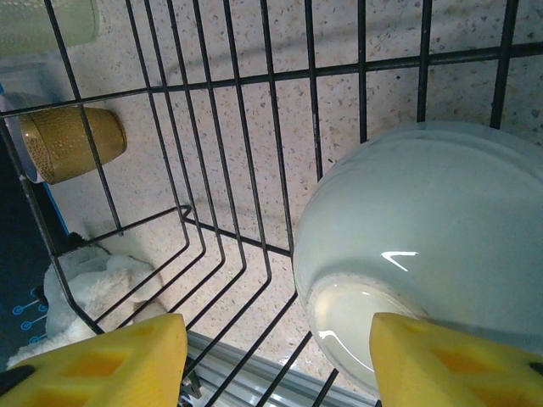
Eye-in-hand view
Given the spot at pixel <460, 165> and the spot at pixel <102, 277>, return the one farther from the camera. Answer in JSON.
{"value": "spot at pixel <102, 277>"}
Which one is more distant from the lens: the white bowl at <424, 220> or the spot at pixel <327, 195>? Answer in JSON.
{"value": "spot at pixel <327, 195>"}
Is the spot at pixel <157, 229> out past 10 in from the camera? Answer in JSON.
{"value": true}
Depth-wise, the spot at pixel <39, 375> or the spot at pixel <335, 57>: which comes first? Answer in JSON.
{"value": "spot at pixel <39, 375>"}
